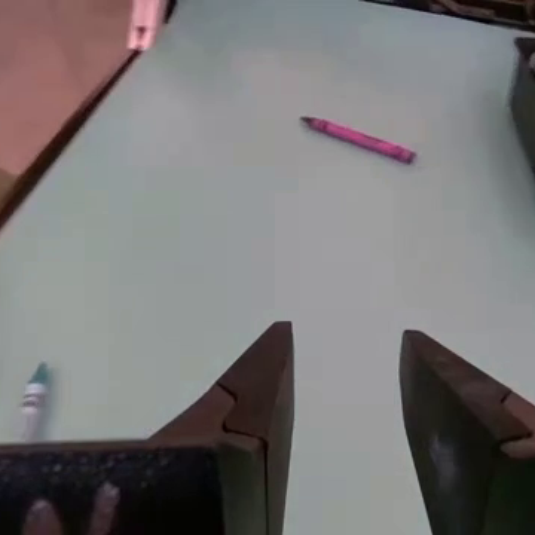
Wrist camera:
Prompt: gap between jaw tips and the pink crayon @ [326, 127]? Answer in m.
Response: About 0.283 m

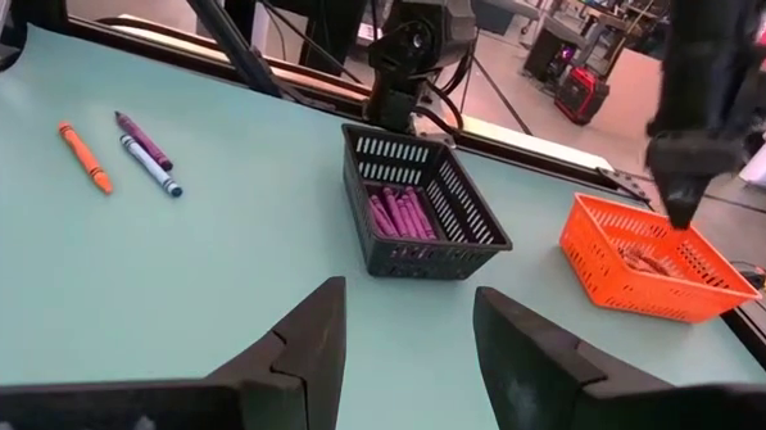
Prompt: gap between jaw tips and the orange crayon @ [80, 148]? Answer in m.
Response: About 0.318 m

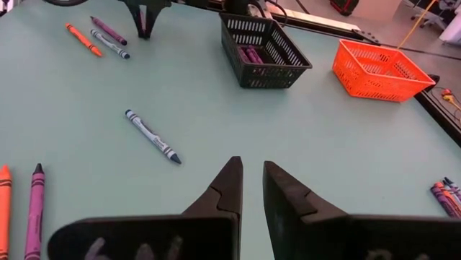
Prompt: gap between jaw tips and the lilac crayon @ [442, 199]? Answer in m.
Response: About 0.320 m

